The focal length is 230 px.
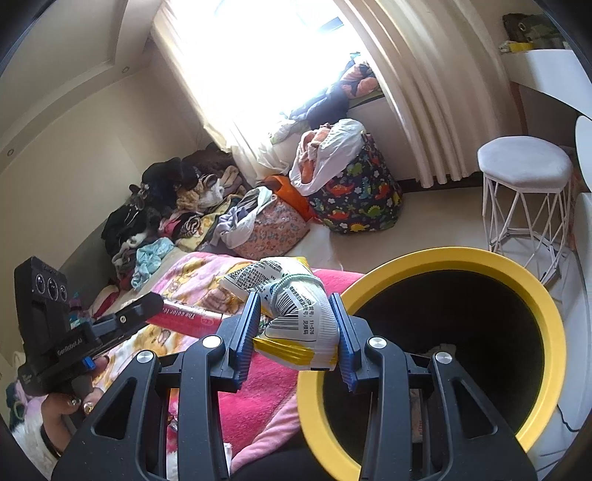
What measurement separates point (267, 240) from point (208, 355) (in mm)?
1441

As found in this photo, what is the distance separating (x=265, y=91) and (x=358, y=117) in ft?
3.352

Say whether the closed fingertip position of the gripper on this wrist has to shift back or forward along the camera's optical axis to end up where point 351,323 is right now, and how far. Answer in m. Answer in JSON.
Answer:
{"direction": "back", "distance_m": 0.038}

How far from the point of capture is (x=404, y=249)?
1024mm

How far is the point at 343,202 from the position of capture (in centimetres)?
115.2

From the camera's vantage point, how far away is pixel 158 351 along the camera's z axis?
409mm

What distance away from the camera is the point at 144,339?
522 mm

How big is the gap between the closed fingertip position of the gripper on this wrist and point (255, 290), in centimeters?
2.6

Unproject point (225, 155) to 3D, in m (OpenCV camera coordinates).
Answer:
(-0.638, -0.799, 1.898)

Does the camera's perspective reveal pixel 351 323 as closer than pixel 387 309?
Yes

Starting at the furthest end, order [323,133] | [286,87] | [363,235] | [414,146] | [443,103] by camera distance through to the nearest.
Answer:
[286,87] > [363,235] > [323,133] > [414,146] > [443,103]

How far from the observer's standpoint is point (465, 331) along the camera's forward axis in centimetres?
23.6

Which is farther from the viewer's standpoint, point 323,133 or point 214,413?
point 323,133

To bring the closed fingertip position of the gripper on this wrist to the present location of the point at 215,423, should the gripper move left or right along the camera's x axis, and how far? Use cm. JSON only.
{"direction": "left", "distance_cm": 2.4}

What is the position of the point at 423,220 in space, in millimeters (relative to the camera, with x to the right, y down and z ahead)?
(694, -121, 1083)

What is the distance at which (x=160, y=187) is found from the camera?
158.6cm

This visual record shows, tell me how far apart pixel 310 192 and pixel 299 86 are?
1.068 m

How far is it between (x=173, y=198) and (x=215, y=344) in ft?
6.144

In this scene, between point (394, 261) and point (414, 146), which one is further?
point (414, 146)

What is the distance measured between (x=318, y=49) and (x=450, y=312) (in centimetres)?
177.5

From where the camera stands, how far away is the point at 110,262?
1662mm

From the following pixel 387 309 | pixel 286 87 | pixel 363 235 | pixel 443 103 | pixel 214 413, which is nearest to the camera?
pixel 214 413

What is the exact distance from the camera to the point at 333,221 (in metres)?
1.319

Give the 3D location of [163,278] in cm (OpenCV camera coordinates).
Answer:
(-62.0, 16.6, 93.3)

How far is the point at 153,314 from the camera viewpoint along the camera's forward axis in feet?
0.500

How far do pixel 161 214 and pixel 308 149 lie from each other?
1.277 metres

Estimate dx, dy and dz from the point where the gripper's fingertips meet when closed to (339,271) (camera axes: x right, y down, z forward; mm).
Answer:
(76, 14, 258)
